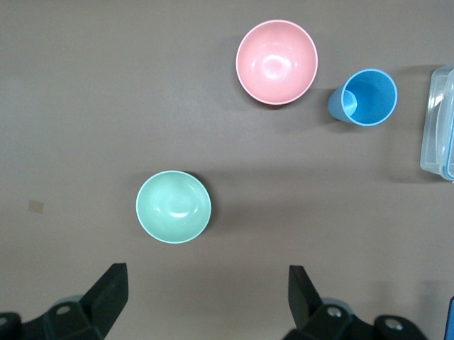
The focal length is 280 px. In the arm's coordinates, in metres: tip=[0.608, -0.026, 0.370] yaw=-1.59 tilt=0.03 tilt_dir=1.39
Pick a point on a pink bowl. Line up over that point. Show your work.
Pink bowl: pixel (277, 56)
Spot straight below the gripper: (227, 180)
Error right in the image ≈ 0.091 m
Error up in the image ≈ 0.224 m
Image right, in the arm's axes = (cos(yaw), sin(yaw)) = (cos(-1.59), sin(-1.59)) = (-0.019, -1.000)
Image up, in the arm's axes = (-sin(yaw), cos(yaw)) = (1.000, -0.019)
Move = error right * image right + error up * image up = 0.091 * (-0.019, -1.000) + 0.224 * (1.000, -0.019) = (0.222, -0.095) m
Goal = tip + move = (0.608, -0.026) + (0.222, -0.095) = (0.830, -0.121) m
Distance to move = sqrt(0.222^2 + (-0.095)^2) = 0.241 m
Lined up before moving (within 0.02 m)? 0.241 >= 0.02, so no
